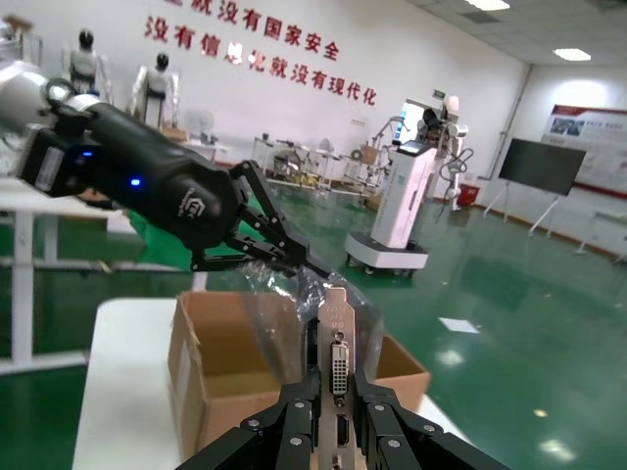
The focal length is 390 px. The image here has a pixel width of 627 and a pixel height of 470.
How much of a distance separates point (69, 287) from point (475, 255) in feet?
15.25

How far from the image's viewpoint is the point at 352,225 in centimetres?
507.0

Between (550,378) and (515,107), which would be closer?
(550,378)

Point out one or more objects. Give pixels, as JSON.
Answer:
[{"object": "graphics card", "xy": [334, 344]}]

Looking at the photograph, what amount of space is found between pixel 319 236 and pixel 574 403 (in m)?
2.68

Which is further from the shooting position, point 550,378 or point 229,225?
point 550,378

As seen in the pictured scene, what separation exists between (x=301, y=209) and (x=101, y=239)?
284.7cm

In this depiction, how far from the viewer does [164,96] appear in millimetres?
5255

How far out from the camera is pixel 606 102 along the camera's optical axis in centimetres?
645.5

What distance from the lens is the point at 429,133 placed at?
3.42m

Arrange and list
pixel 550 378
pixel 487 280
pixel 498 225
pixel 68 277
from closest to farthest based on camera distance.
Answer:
pixel 68 277 < pixel 550 378 < pixel 487 280 < pixel 498 225

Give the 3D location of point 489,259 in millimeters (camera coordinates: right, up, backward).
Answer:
(2317, -299, -5102)

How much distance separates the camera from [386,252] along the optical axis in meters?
3.30

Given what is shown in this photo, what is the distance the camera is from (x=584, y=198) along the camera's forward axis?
676.9 cm

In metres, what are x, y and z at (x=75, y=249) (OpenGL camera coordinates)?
(-1.603, -0.078, -2.546)

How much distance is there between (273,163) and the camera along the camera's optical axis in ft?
20.57

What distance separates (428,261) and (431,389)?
244.7 cm

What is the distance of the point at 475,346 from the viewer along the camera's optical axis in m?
2.63
